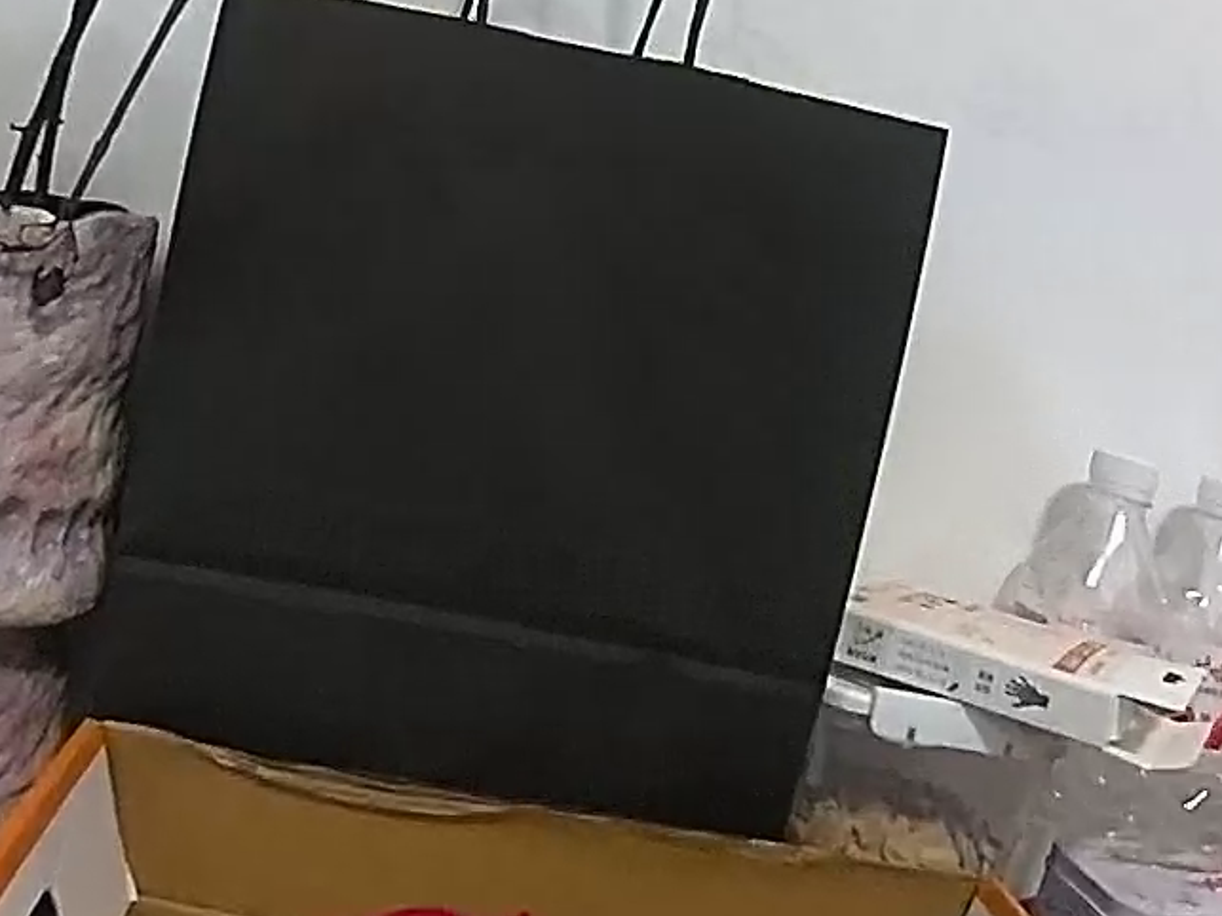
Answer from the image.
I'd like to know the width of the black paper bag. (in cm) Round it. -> Just about 25 centimeters.
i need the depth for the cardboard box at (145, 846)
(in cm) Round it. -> The depth is 49 centimeters.
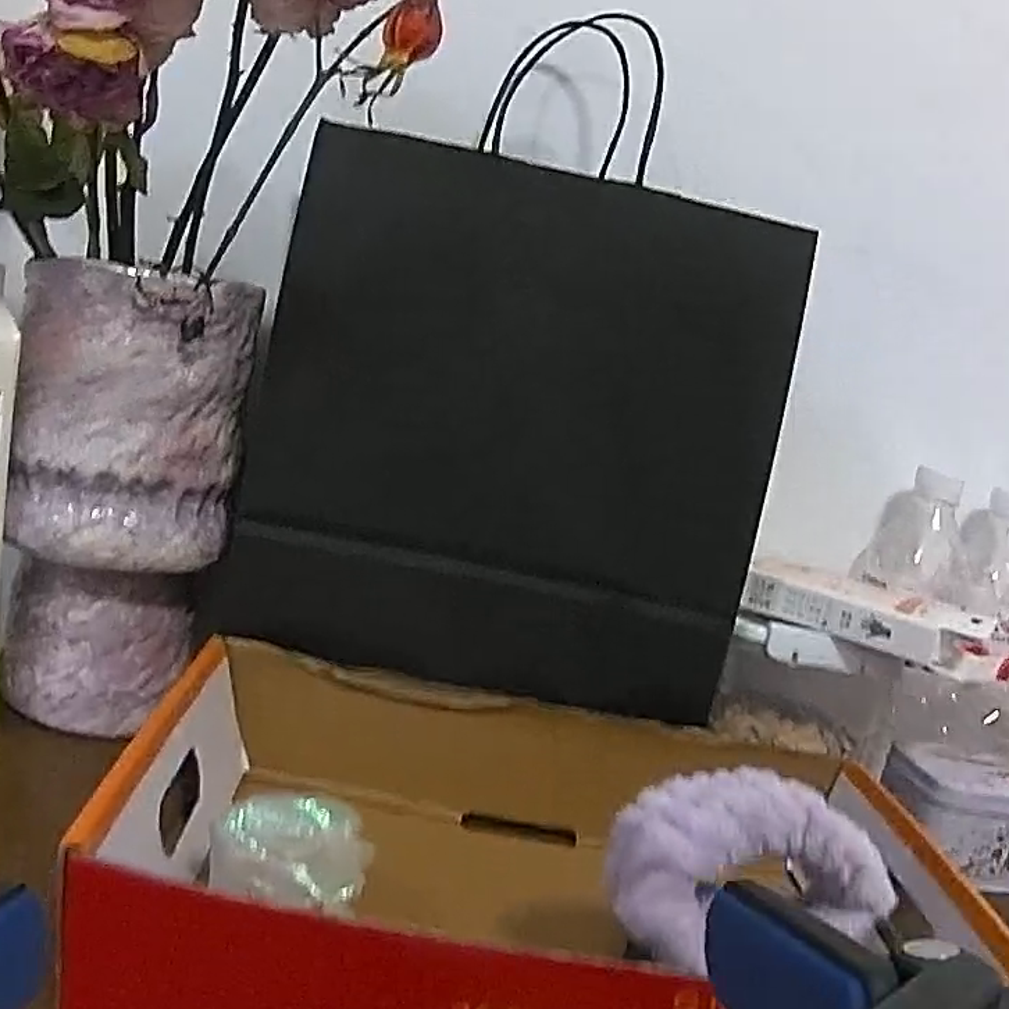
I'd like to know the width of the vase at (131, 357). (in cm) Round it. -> Just about 11 centimeters.
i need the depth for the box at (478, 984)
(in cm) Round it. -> The depth is 28 centimeters.
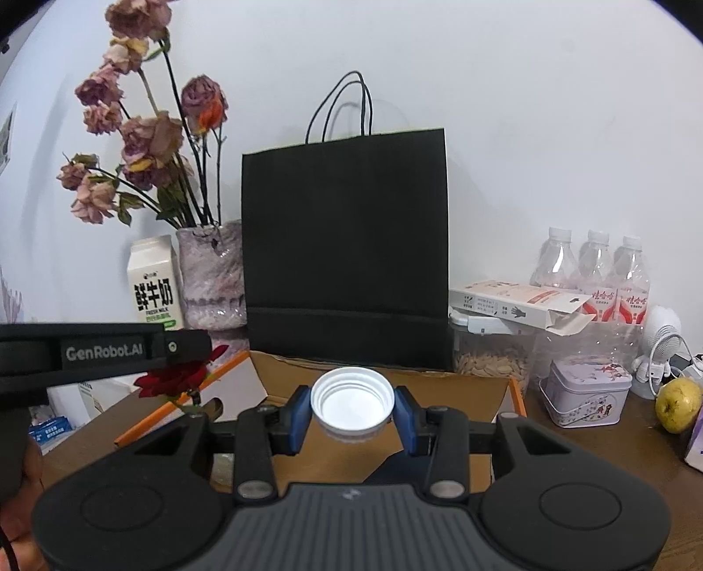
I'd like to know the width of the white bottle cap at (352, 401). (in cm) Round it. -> Just about 3 centimeters.
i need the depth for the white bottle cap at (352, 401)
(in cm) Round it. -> The depth is 13 centimeters.
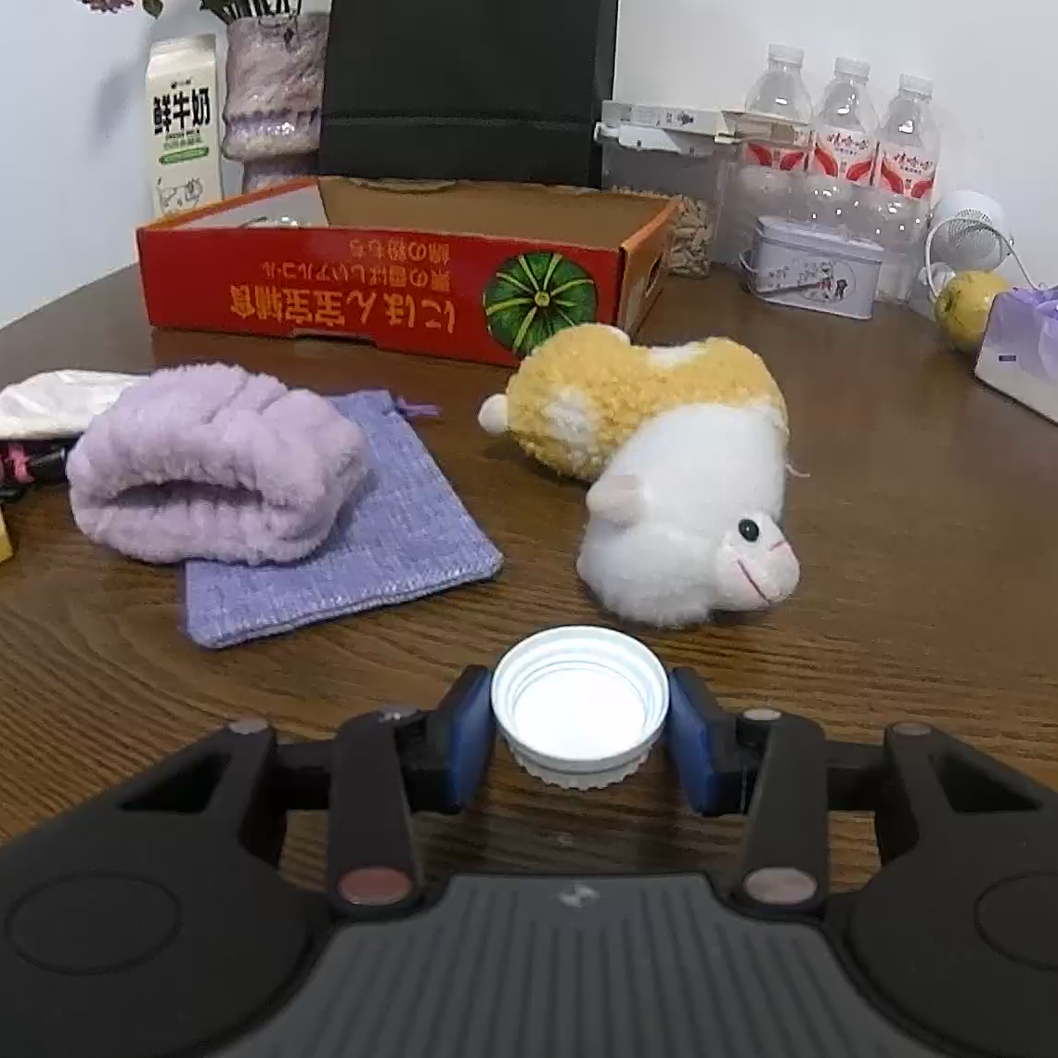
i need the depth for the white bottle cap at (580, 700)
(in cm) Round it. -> The depth is 13 centimeters.
